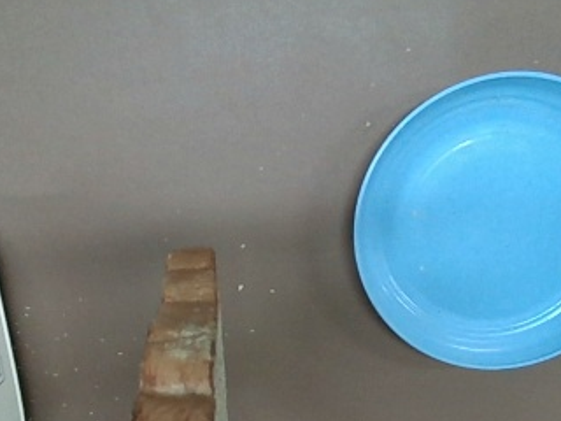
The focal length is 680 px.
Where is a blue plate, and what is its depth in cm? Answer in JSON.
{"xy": [507, 211], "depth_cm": 46.2}
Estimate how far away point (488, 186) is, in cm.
45.9
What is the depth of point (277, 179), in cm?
47.1
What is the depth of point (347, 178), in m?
0.469
